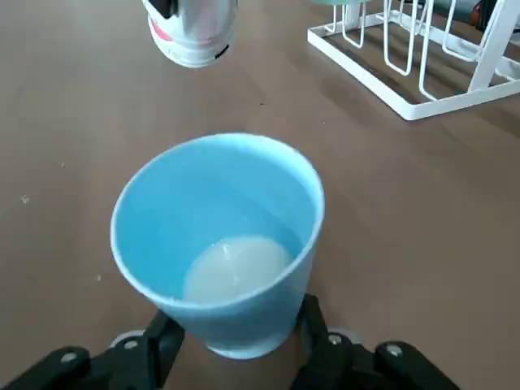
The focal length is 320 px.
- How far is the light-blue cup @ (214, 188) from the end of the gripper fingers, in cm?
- 6.1cm
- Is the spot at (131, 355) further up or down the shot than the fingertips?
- down
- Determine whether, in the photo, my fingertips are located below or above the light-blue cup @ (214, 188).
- below
